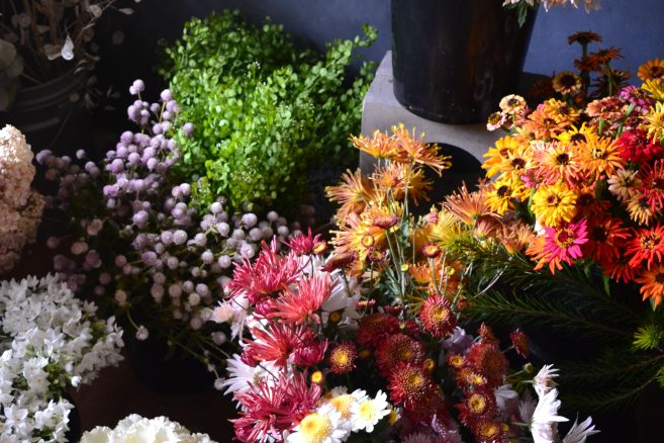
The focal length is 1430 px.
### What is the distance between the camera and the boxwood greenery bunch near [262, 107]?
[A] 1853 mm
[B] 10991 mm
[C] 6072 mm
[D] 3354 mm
A

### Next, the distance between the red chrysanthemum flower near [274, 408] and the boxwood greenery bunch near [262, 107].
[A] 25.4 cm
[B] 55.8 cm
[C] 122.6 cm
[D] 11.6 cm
B

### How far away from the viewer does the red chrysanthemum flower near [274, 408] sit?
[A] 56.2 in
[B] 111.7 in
A

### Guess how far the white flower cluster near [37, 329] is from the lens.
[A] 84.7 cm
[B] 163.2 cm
B

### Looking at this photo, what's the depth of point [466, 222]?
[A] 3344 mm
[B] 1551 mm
B

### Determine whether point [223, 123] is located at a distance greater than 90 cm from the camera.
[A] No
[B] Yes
B

